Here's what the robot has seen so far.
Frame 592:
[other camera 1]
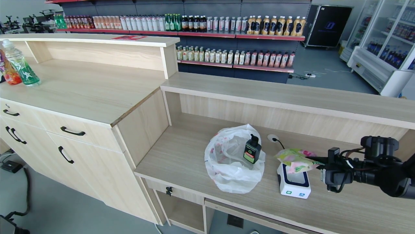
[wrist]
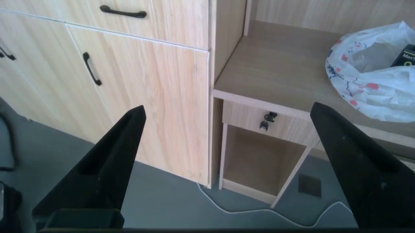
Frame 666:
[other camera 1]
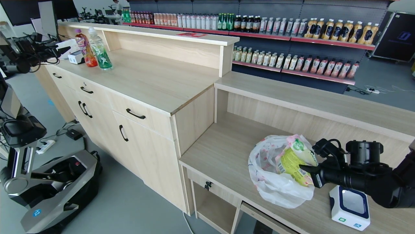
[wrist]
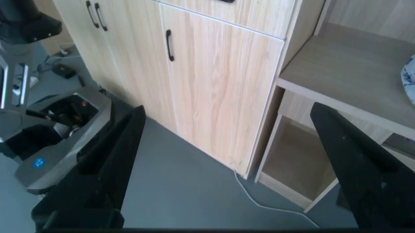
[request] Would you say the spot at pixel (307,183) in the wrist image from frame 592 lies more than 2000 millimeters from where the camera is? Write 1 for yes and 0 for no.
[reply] 0
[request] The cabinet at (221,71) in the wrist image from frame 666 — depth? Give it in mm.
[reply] 716 millimeters.
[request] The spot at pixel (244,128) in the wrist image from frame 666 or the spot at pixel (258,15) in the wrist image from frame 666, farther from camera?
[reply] The spot at pixel (244,128) in the wrist image from frame 666.
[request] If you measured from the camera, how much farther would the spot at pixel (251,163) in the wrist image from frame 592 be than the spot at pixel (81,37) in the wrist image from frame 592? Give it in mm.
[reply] 443 millimeters.
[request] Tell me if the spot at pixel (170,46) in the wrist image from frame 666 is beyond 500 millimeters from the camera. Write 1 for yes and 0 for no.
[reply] 1
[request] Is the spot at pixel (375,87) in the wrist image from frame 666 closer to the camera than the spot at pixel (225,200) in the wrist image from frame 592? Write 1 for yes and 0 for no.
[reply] 1
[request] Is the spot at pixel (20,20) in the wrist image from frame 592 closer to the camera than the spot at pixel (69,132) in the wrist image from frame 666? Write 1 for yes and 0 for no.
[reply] 1
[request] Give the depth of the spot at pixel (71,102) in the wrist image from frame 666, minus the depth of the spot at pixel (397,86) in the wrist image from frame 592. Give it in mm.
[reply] 687 millimeters.
